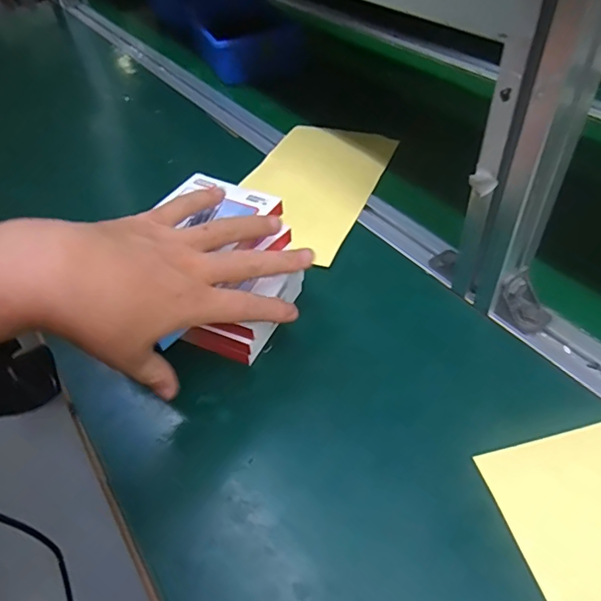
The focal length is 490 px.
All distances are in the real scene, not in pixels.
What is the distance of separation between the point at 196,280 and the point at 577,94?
0.24 m

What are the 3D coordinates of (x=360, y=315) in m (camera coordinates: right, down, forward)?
(0.049, 0.013, 0.408)

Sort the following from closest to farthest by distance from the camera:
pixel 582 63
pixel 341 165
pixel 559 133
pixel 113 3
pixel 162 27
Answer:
pixel 582 63 → pixel 559 133 → pixel 341 165 → pixel 162 27 → pixel 113 3

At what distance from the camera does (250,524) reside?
29.0cm

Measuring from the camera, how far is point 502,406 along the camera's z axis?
1.105 feet

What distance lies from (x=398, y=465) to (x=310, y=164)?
360 millimetres

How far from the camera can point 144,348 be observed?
0.28 meters

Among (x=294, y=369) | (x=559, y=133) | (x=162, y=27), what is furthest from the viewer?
(x=162, y=27)

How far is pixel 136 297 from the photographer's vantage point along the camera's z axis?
264mm

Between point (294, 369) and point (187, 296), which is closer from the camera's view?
point (187, 296)

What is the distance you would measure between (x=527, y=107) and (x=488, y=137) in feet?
0.12

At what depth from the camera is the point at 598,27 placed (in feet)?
0.82

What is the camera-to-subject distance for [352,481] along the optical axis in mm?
302

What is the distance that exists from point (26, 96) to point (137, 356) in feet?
5.25

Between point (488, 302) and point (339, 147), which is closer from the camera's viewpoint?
point (488, 302)

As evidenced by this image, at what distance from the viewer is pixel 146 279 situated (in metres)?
0.27

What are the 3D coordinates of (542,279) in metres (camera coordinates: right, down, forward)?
(0.306, -0.026, 0.622)

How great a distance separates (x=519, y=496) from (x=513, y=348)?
12.1cm

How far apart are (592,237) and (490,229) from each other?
314mm

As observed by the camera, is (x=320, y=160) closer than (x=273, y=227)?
No

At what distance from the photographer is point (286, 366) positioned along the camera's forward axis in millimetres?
372

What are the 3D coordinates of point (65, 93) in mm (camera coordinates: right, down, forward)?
(-730, -644, 1532)

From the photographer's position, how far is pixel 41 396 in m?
0.28
